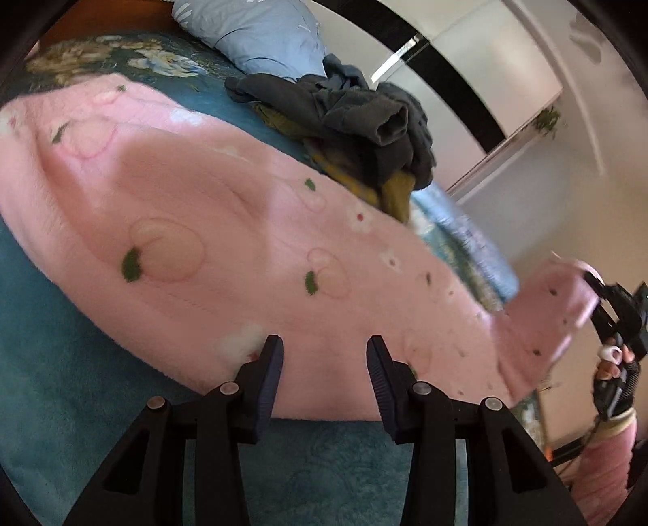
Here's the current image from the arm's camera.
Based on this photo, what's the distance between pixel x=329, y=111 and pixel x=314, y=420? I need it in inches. 14.4 in
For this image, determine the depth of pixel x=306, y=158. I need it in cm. 36.3 cm
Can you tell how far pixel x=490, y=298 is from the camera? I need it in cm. 74.4 cm
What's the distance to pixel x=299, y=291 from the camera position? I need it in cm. 15.6 cm
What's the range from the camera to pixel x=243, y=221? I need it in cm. 15.0 cm
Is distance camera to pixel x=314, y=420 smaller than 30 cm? yes
